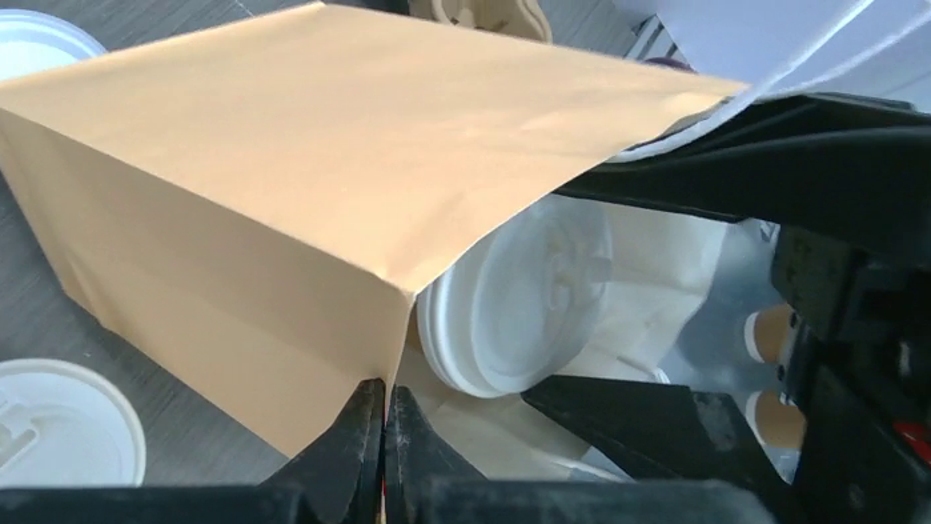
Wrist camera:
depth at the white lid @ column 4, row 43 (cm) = 32
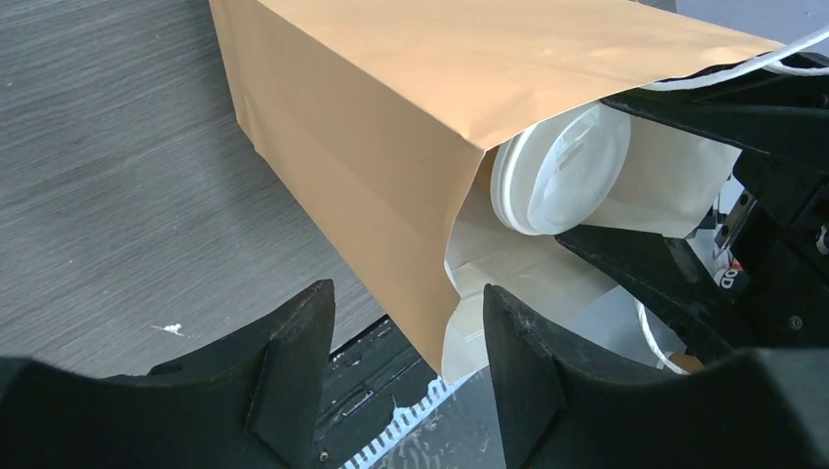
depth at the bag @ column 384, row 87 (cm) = 13
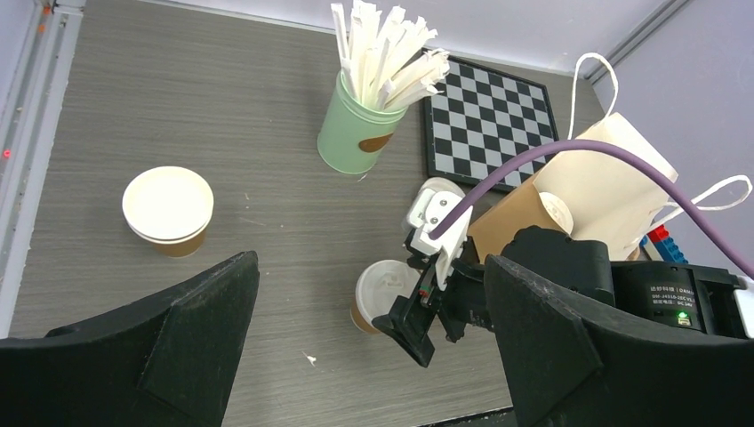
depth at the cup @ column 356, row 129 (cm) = 54
